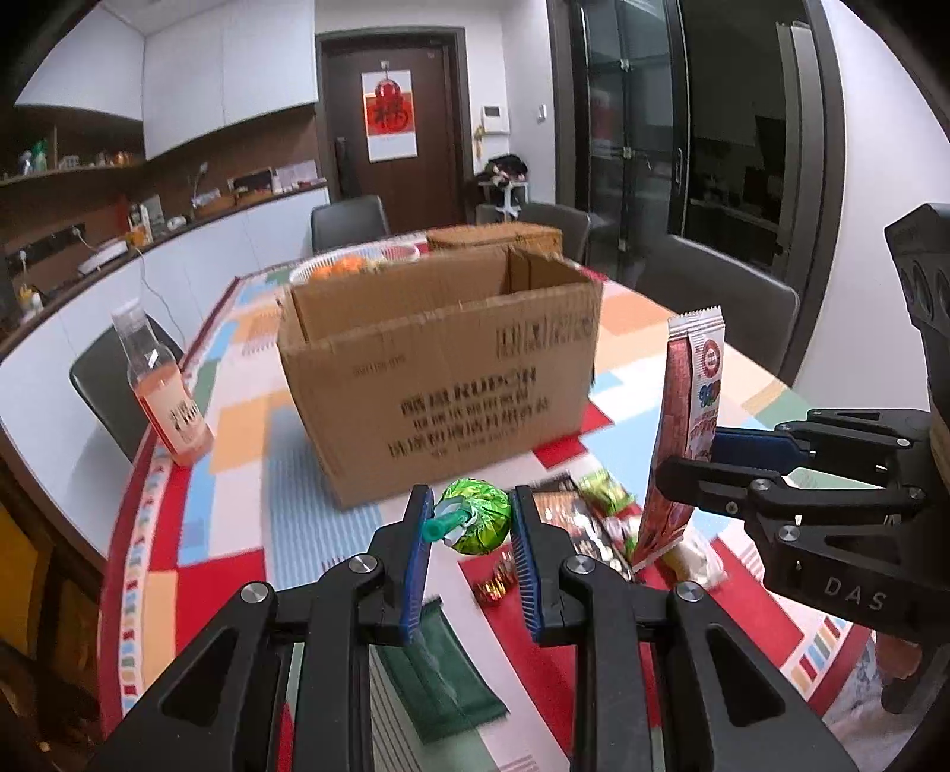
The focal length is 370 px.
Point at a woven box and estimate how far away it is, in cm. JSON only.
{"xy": [542, 239], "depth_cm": 67.2}
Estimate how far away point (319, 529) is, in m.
0.268
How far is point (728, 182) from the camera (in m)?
2.100
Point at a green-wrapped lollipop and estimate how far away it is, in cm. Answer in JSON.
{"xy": [469, 518], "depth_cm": 10.8}
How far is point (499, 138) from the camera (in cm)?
200.5
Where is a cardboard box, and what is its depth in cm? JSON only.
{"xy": [443, 366], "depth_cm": 23.6}
